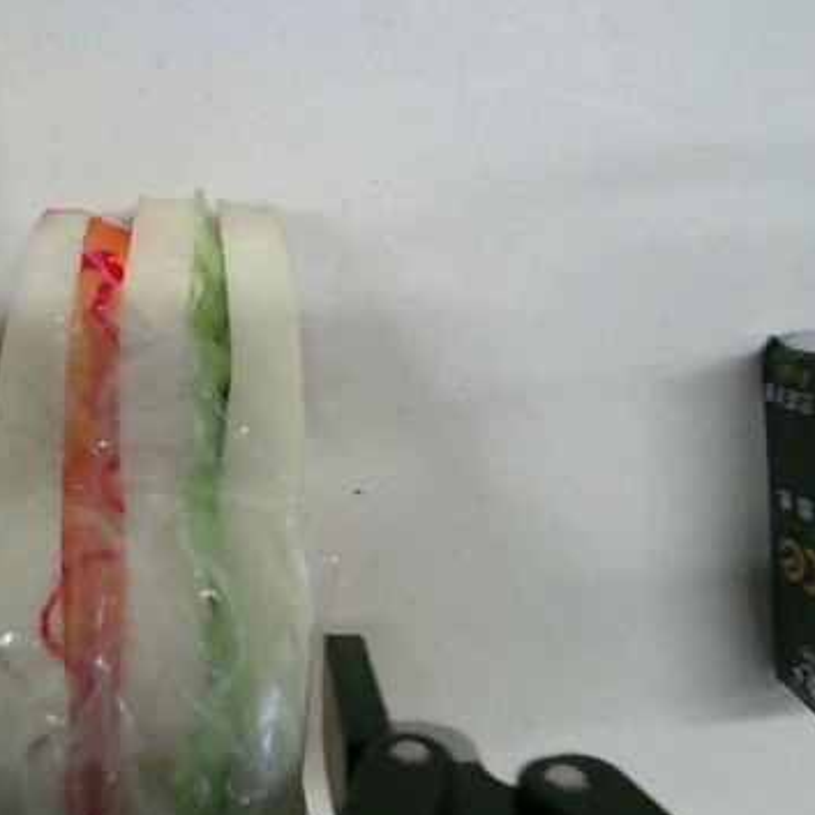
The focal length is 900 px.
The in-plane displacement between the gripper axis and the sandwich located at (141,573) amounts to 0.008 meters to the left and 0.034 meters up.
